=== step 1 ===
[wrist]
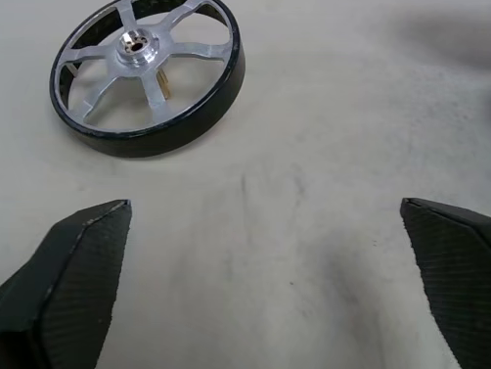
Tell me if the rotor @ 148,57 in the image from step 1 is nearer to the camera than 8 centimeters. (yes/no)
No.

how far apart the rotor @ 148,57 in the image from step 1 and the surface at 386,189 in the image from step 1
11 centimeters.

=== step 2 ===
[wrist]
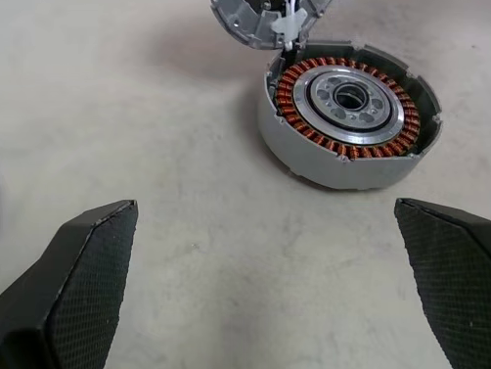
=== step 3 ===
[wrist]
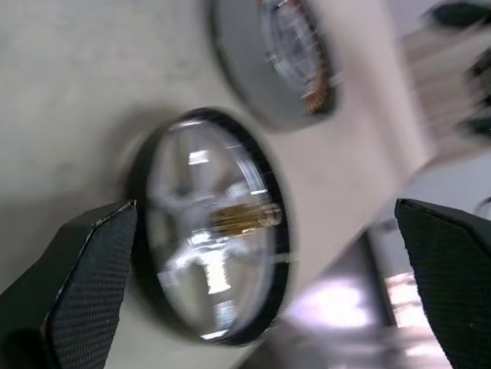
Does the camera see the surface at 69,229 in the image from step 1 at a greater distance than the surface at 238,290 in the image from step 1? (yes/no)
No.

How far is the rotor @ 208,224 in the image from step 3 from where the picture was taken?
16 centimeters.

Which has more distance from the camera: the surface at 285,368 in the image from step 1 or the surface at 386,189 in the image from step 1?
The surface at 386,189 in the image from step 1.

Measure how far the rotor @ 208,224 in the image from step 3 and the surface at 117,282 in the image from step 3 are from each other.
7 centimeters.

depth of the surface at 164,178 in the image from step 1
15 centimeters.

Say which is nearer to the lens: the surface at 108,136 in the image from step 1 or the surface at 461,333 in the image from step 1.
The surface at 461,333 in the image from step 1.

